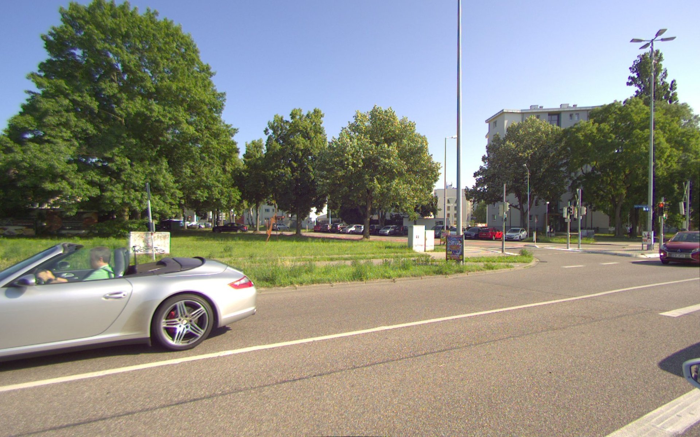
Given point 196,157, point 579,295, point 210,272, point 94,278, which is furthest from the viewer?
point 196,157

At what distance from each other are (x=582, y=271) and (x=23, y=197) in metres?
38.9

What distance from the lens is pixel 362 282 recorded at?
31.7ft

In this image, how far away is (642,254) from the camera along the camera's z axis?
19214mm

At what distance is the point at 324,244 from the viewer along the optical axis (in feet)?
73.1

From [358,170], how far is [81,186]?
2176 centimetres

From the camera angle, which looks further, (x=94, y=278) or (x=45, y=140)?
(x=45, y=140)

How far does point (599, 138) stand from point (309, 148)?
126 feet

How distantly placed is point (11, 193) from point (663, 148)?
63274 millimetres

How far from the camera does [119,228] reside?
32.7m

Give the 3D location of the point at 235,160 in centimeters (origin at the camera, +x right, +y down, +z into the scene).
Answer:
(-1742, -872, 5346)

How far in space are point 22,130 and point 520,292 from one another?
36.1m

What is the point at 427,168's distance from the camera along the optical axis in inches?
1290

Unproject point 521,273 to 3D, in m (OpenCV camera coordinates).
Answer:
(5.37, 1.61, 11.42)

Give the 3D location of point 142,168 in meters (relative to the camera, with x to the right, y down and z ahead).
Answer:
(-17.66, -4.25, 30.20)

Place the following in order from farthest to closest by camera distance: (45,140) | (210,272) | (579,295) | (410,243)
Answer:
1. (45,140)
2. (410,243)
3. (579,295)
4. (210,272)

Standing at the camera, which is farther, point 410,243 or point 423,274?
point 410,243

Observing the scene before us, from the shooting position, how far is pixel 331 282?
30.8 ft

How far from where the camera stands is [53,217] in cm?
3776

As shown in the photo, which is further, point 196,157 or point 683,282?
point 196,157

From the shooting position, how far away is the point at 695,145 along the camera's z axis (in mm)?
42193

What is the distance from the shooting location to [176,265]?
479 centimetres

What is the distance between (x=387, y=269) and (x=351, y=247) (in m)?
10.6
